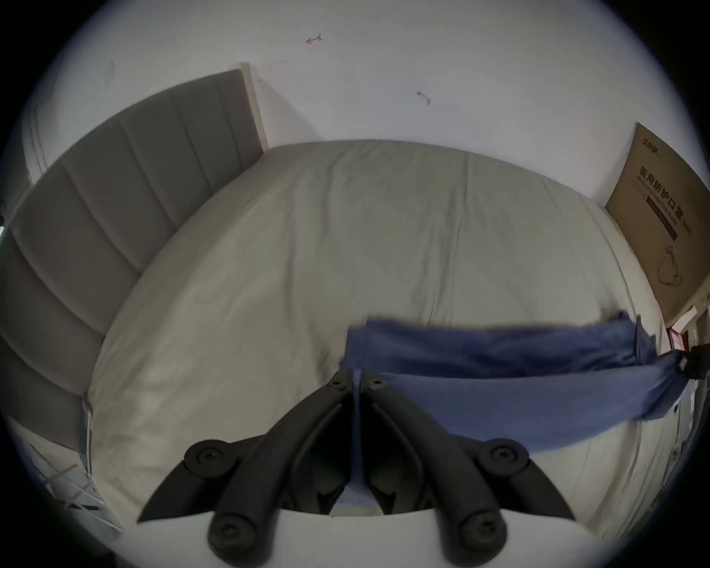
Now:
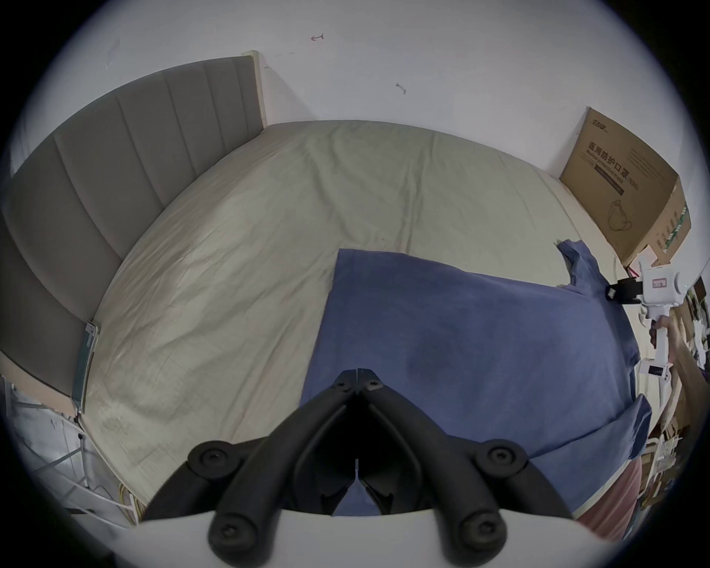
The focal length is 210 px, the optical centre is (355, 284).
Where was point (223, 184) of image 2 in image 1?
[192, 253]
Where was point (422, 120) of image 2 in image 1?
[450, 138]
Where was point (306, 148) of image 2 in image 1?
[294, 194]
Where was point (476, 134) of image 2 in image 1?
[515, 155]
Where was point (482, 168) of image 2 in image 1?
[529, 215]
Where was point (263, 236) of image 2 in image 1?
[212, 373]
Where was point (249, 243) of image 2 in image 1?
[198, 379]
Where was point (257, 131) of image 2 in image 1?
[254, 158]
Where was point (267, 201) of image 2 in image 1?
[224, 303]
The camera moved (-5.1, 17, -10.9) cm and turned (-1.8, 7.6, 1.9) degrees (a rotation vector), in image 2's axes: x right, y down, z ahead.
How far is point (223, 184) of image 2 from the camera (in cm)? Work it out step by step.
Same point in image 1: (192, 253)
Lens distortion: too large to triangulate
Depth by eye ~ 38.2 cm
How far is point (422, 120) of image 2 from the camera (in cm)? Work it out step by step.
Same point in image 1: (450, 138)
Lens distortion: too large to triangulate
Depth by eye ~ 67.5 cm
